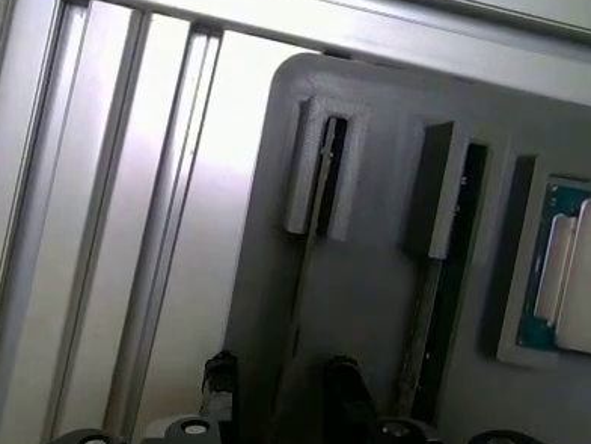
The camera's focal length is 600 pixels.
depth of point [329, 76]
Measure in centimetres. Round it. 17
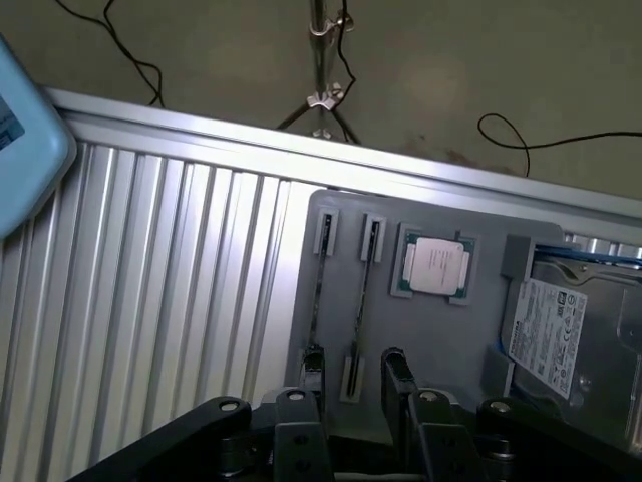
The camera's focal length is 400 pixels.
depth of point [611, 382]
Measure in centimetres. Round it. 19
